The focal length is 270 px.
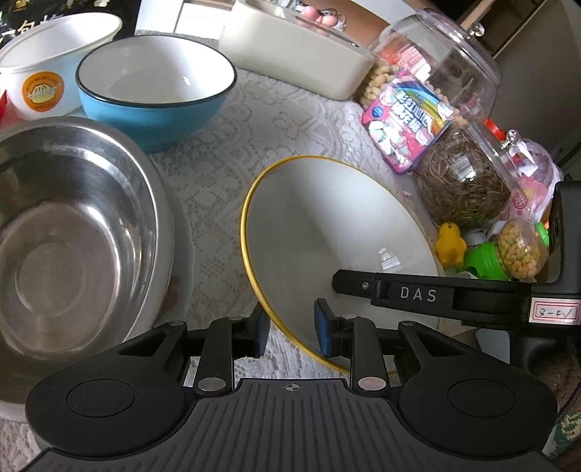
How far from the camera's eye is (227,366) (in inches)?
2.70

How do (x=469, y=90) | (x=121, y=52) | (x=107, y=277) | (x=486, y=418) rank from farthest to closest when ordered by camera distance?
1. (x=469, y=90)
2. (x=121, y=52)
3. (x=107, y=277)
4. (x=486, y=418)

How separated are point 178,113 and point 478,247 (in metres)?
0.40

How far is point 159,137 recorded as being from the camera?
0.18 m

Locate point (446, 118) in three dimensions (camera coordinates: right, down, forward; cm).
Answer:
(22.3, -17.3, 31.6)

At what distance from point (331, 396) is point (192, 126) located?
0.660 ft

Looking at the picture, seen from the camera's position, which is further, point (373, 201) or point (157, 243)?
point (373, 201)

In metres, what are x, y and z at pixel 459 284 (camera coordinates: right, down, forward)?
(0.088, 0.023, 0.122)

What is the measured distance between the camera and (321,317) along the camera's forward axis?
12.0cm

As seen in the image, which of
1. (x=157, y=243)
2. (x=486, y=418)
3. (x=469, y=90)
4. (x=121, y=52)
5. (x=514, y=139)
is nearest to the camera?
(x=486, y=418)

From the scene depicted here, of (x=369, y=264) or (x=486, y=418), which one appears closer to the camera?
(x=486, y=418)

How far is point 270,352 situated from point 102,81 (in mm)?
264

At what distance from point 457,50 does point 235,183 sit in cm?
44.6

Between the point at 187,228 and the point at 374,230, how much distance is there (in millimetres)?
138

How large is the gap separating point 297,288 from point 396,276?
64mm

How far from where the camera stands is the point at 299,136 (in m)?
0.32

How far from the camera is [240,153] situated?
25.8cm

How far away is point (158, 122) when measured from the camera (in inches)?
6.22

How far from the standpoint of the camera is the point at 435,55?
34.6cm

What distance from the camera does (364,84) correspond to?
425mm

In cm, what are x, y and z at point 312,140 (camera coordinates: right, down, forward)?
(2.7, -12.5, 32.6)

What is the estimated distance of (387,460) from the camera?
0.04 metres
